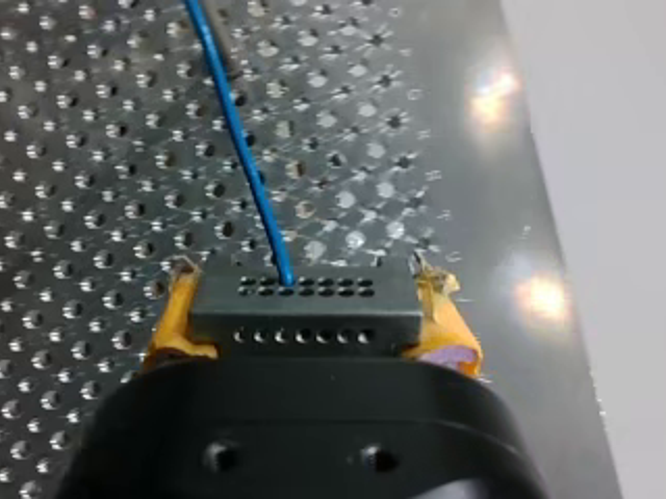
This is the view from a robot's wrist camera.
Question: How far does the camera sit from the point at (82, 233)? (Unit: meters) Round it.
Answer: Depth: 0.31 meters.

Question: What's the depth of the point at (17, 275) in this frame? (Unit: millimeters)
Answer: The camera is 305 millimeters from the point at (17, 275).

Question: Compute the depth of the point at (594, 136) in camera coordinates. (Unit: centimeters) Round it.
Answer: Close to 33 centimeters.

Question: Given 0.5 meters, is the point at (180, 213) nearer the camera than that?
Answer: Yes.

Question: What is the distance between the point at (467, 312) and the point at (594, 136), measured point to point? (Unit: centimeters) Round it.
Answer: Approximately 11 centimeters.

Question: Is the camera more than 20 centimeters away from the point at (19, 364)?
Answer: Yes.

